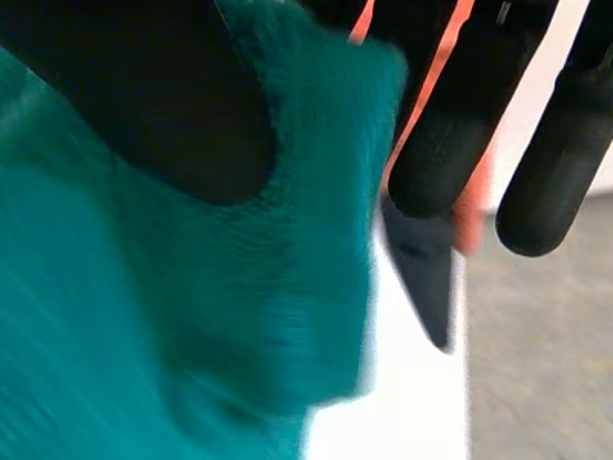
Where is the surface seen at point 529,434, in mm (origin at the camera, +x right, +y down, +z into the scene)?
(236, 217, 620)

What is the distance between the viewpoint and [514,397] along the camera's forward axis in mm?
654

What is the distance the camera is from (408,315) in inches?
20.86

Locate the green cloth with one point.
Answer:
(48,397)

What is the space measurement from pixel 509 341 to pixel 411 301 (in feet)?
0.811

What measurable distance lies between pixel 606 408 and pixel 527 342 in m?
0.114

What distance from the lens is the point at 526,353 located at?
2.232ft

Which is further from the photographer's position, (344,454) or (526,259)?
(526,259)

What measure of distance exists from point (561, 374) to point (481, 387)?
0.291 feet

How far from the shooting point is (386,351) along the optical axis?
1.512 feet

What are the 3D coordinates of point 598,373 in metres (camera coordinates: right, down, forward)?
(0.316, 0.155, 0.631)

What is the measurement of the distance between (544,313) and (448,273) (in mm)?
238

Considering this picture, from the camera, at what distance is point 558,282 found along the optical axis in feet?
2.374

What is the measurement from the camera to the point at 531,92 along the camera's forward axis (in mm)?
744

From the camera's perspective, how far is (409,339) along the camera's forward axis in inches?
20.69

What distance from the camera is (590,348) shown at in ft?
2.141
